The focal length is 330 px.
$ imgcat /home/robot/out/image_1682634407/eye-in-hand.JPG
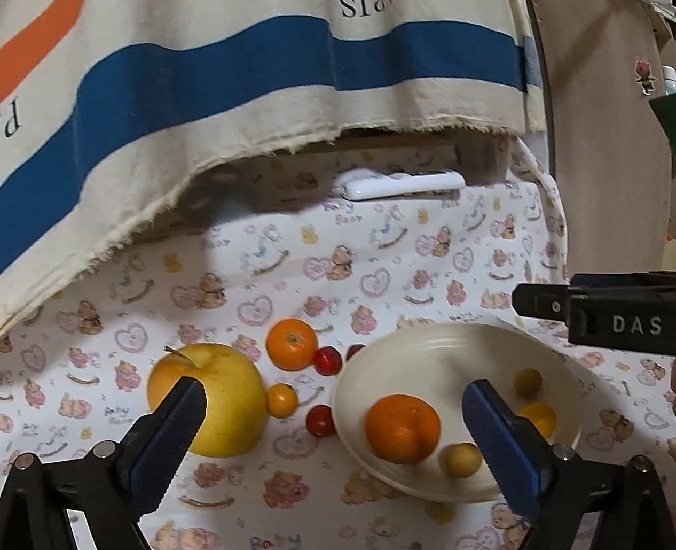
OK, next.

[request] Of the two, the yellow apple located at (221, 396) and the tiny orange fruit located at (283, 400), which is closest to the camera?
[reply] The yellow apple.
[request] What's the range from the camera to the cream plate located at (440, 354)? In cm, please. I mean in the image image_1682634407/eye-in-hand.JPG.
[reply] About 29.0 cm.
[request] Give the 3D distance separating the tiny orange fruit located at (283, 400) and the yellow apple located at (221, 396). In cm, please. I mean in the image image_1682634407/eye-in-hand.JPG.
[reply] About 6.3 cm.
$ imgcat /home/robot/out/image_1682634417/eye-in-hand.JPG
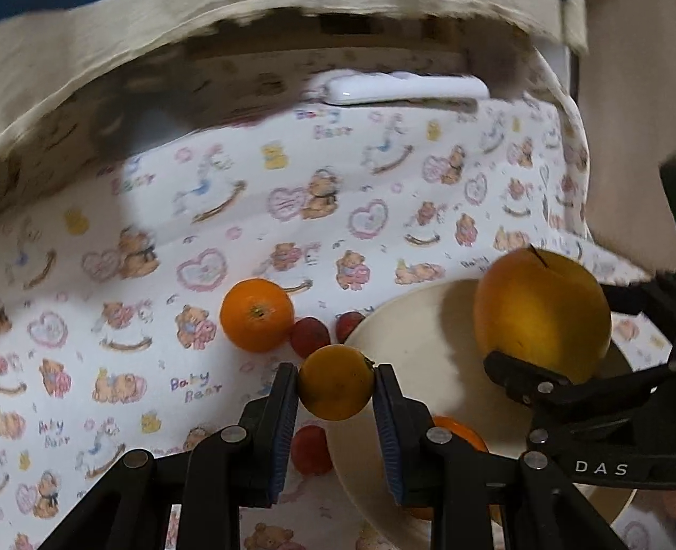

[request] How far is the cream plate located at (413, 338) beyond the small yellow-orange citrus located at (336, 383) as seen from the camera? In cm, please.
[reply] About 9.8 cm.
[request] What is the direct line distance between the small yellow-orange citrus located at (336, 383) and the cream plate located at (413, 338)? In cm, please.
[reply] About 11.0 cm.
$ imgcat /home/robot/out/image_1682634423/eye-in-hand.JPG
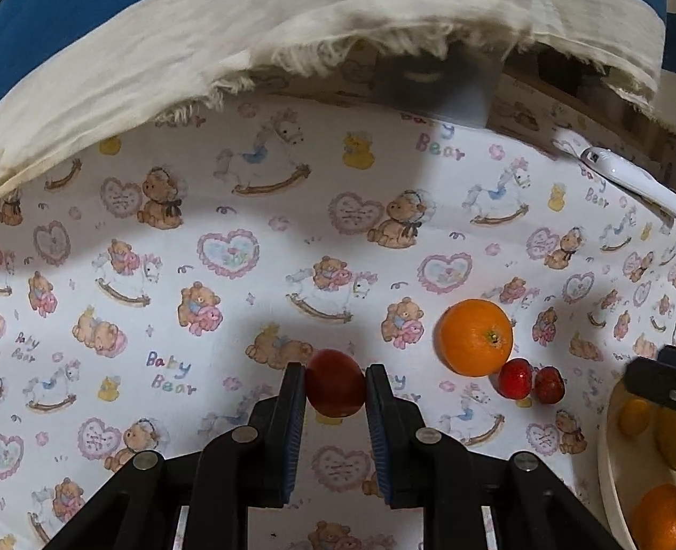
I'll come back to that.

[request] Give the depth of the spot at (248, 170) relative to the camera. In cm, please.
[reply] About 15.1 cm.
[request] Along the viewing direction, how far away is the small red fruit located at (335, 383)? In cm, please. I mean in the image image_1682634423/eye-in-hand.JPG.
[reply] About 11.4 cm.
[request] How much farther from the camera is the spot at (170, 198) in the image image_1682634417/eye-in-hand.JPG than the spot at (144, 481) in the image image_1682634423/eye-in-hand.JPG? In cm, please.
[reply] 12.3 cm.
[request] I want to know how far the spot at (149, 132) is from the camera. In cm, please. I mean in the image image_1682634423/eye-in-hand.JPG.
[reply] About 13.4 cm.
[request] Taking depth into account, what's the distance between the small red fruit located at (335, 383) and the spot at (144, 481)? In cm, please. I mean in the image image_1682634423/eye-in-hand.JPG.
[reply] About 7.5 cm.
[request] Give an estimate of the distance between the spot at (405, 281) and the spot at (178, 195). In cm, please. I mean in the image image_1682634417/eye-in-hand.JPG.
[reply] About 19.0 cm.
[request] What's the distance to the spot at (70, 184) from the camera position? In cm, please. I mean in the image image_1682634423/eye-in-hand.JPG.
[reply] About 14.0 cm.
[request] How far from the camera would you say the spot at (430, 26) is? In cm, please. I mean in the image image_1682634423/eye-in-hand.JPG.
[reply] About 4.2 cm.
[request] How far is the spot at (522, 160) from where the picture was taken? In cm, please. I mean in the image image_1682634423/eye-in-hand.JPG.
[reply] About 16.0 cm.
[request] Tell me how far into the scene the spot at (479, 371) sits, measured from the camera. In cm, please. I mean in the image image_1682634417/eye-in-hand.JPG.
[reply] About 18.7 cm.
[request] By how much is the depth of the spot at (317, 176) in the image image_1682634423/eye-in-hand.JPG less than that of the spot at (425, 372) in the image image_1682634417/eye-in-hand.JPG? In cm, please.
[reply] 3.3 cm.
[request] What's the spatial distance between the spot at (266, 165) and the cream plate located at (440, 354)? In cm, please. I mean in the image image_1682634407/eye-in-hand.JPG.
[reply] About 30.8 cm.
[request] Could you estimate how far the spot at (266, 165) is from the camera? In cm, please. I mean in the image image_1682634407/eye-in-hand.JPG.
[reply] About 40.4 cm.
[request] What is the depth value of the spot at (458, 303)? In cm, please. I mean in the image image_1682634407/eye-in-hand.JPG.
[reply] About 39.9 cm.
